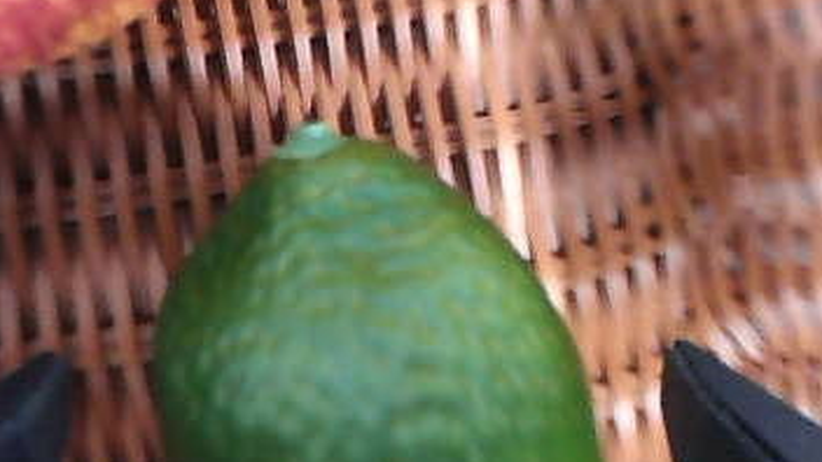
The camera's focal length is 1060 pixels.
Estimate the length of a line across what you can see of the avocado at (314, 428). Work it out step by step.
Actual size ≈ 4.9 cm
Edges: (166, 454), (585, 383)
Size in pixels = √((585 - 166)² + (454 - 383)²) = 425 px
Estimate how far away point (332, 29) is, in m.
0.165
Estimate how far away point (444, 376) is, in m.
0.111
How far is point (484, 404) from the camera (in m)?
0.112
